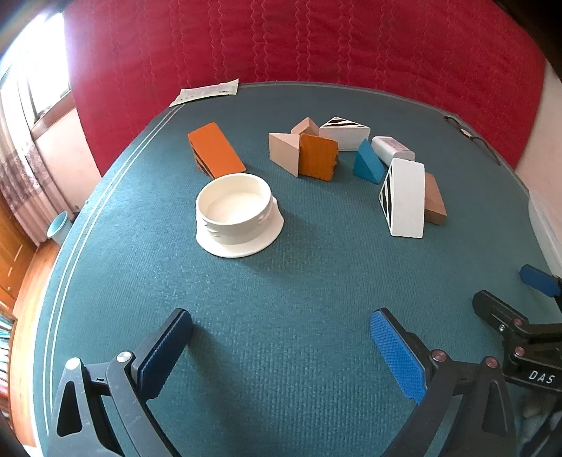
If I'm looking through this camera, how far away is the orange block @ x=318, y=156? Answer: 16.3 centimetres
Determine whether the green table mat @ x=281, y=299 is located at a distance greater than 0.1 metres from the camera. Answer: yes
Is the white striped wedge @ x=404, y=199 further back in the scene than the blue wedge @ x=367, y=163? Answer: no
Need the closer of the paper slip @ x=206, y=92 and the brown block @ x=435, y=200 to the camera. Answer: the brown block
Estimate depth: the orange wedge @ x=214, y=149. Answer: 17.4 centimetres
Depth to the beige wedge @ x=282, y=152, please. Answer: 17.7 centimetres
